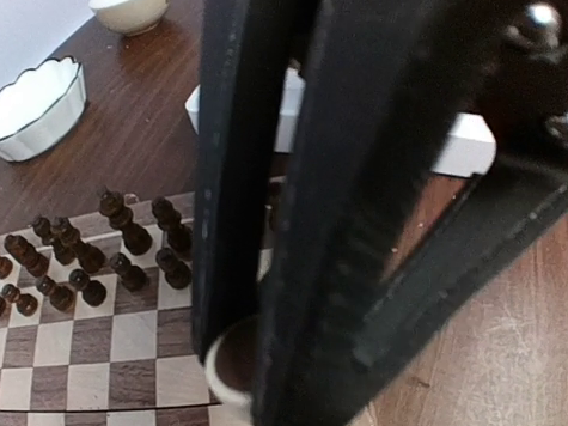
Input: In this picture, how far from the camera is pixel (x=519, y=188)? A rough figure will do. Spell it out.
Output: Two inches
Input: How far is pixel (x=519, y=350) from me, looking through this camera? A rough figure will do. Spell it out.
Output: Eight inches
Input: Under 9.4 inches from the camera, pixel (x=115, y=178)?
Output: No
